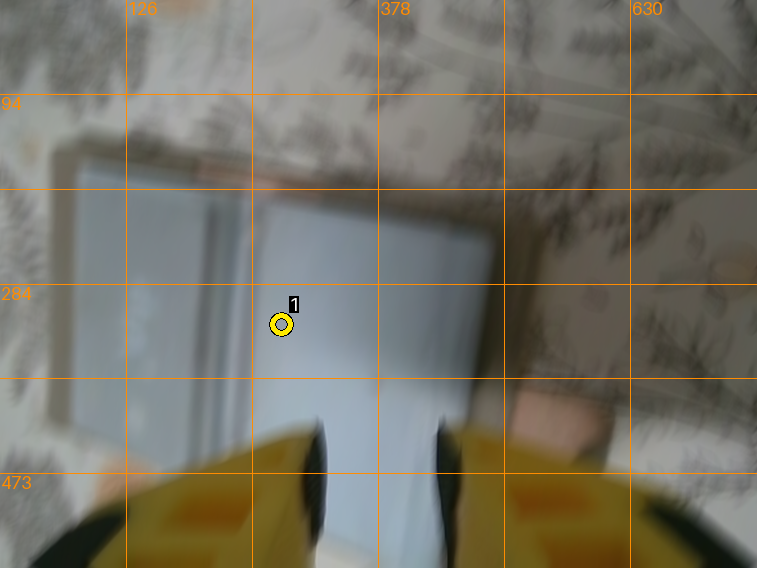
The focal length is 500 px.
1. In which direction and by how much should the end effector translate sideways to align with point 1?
1.1 inches left
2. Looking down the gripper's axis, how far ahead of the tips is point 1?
approx. 2.0 inches
